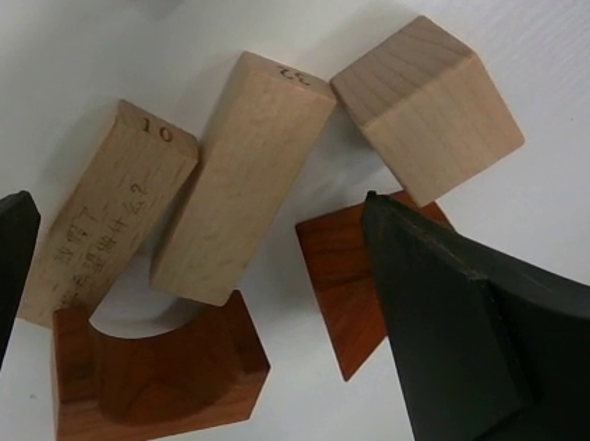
### When passing the small tan cube at <422, 97> over to the reddish-brown arch block at <195, 377>, does the object travel leftward in the photo?
Yes.

### In a frame centered on the small tan cube at <422, 97> with image x pointing right, is the x coordinate of the reddish-brown arch block at <195, 377> negative or positive?
Negative.

